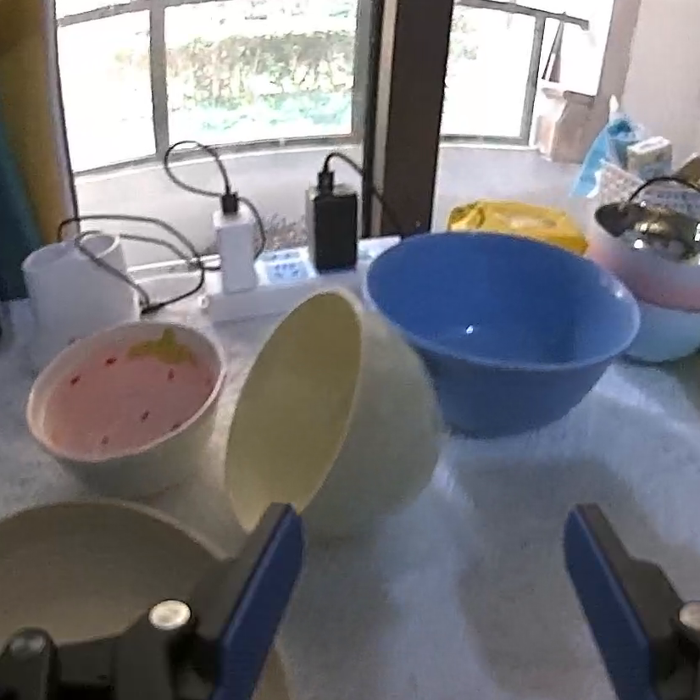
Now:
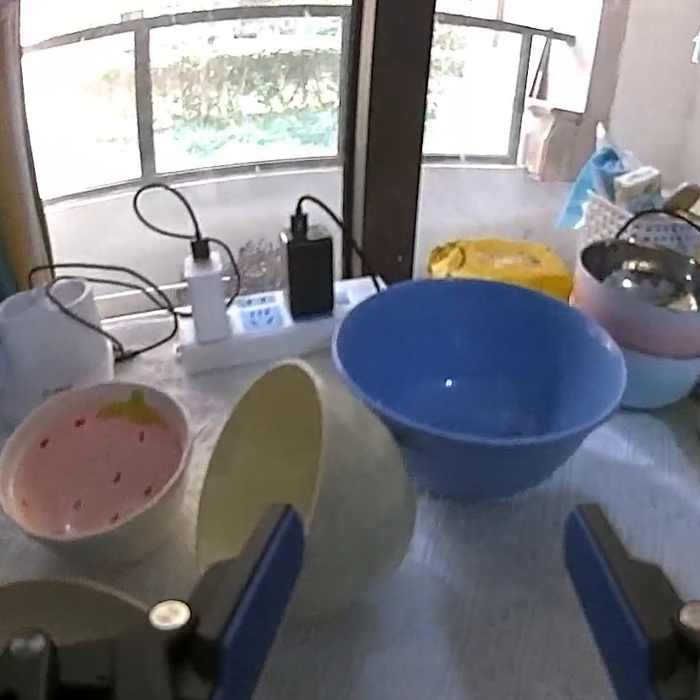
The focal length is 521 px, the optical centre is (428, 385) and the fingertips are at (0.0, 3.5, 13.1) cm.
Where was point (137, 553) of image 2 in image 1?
[164, 485]
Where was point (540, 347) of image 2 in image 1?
[556, 293]
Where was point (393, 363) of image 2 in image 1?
[417, 308]
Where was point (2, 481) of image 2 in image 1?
[32, 412]
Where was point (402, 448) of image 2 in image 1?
[431, 377]
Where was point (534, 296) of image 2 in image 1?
[550, 248]
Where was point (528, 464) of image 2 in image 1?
[547, 397]
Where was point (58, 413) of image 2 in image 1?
[89, 351]
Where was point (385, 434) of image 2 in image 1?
[416, 362]
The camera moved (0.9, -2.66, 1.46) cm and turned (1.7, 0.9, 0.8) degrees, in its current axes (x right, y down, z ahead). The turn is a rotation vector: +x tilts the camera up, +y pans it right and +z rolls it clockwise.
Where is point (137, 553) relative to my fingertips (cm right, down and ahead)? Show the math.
In image 1: (164, 485)
Lens distortion: too large to triangulate
Depth by eye ≈ 23.0 cm
Right of the camera ≈ -15.1 cm
Down from the camera ≈ 8.8 cm
Offset = (right, down, depth) - fingertips = (-15.1, 8.8, 23.0) - (0.0, 3.5, 13.1) = (-15.1, 5.3, 9.9) cm
Would closing now pinch that exact spot? no
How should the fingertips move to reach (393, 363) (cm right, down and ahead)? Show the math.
In image 1: (417, 308)
Lens distortion: small
Corrected for the turn = (417, 308) rotated by (-1.7, -0.9, -0.8) degrees = (408, 324)
Parallax in y = 324 - 363 = -39 px
Pixels from centre = 324 - 385 = -61 px
Depth = (focal length * move down - pixels from centre * move ahead) / parallax = (521 * (-2.66) - (-61) * 1.46) / (-39) = (-1385.86 - (-89.06)) / (-39) = -1296.8 / (-39) = 33.3 cm
Right of the camera = (x - centre x) * depth / focal length = (393 - 428) * 33.3 / 521 = -2.2 cm
Down from the camera = (y - centre y) * depth / focal length = (363 - 385) * 33.3 / 521 = -1.4 cm
Offset = (right, down, depth) - fingertips = (-2.2, -1.4, 33.3) - (0.0, 3.5, 13.1) = (-2.2, -4.9, 20.2) cm
Would closing now pinch that exact spot? no
